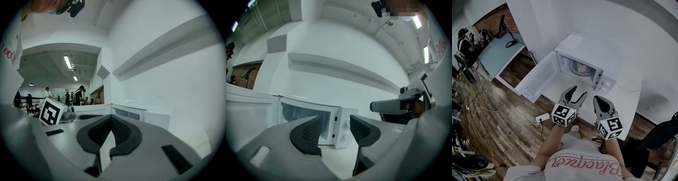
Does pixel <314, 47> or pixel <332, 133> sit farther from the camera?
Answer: pixel <314, 47>
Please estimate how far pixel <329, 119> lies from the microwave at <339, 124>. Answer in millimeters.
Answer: 56
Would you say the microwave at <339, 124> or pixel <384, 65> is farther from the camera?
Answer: pixel <384, 65>
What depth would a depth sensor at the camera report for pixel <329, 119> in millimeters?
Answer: 257
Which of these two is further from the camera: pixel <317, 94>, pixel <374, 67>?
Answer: pixel <374, 67>
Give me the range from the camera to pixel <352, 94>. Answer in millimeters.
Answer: 698
